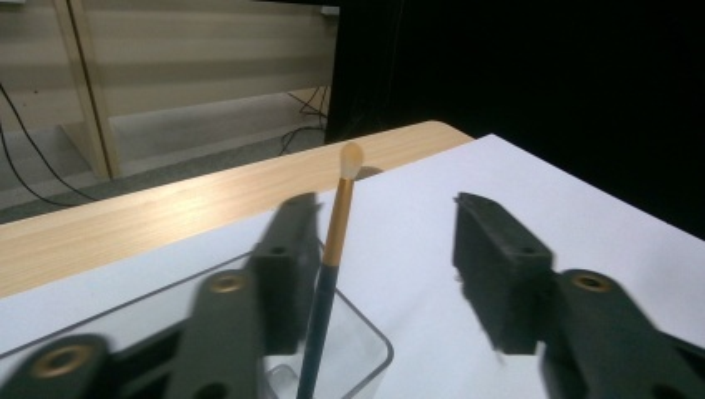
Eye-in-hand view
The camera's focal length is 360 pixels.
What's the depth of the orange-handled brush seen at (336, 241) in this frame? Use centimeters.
14.4 cm
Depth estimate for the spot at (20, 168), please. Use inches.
47.4 in
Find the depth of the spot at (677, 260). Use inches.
14.9 in
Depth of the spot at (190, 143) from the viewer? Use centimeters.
160.8 cm
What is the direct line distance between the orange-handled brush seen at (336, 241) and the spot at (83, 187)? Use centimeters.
153.0 cm
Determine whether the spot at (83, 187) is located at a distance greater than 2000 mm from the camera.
no
